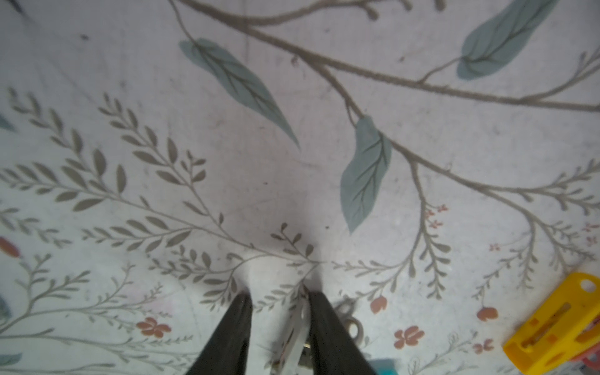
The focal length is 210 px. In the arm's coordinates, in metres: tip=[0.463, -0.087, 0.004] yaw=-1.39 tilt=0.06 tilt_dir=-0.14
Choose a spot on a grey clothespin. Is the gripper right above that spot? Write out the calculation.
Grey clothespin: at (296, 325)
Spot straight below the gripper: (285, 301)
Offset right in the image ≈ 0.004 m
Offset up in the image ≈ -0.009 m
Image right, in the arm's axes = (cos(yaw), sin(yaw)) = (cos(-1.39), sin(-1.39)) = (0.180, -0.984)
Image up, in the arm's axes = (-sin(yaw), cos(yaw)) = (0.984, 0.180)
Move = offset right × image right + offset up × image up = 0.004 × (0.180, -0.984) + (-0.009) × (0.984, 0.180) = (-0.008, -0.006) m
Goal = tip + move = (0.463, -0.087) + (-0.008, -0.006) = (0.455, -0.093) m
Length of the move = √((-0.008)² + (-0.006)²) = 0.010 m
Lined up (within 0.02 m)? 0.010 < 0.02, so yes
